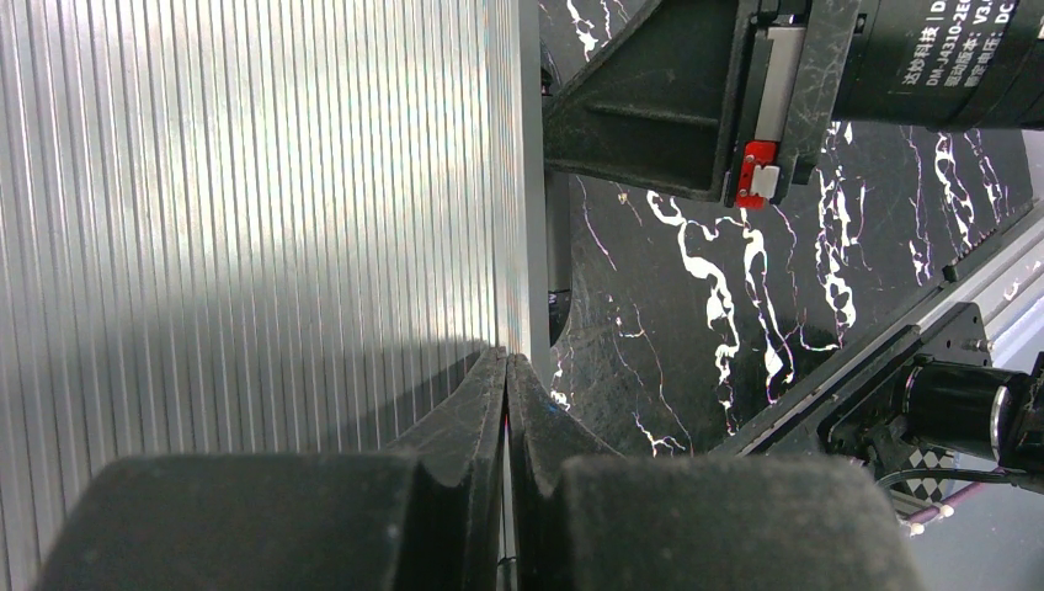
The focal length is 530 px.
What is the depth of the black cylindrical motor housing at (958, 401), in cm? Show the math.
Actual size: about 5.8 cm
Edges: (948, 447), (968, 364)
Size in the image = sqrt((968 - 948)^2 + (447 - 364)^2) = 85 px
Depth = focal length * actual size / size in the image = 530 * 5.8 / 85 = 36.2 cm
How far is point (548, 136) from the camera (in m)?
0.19
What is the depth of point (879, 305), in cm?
38.3
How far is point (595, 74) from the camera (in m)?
0.17
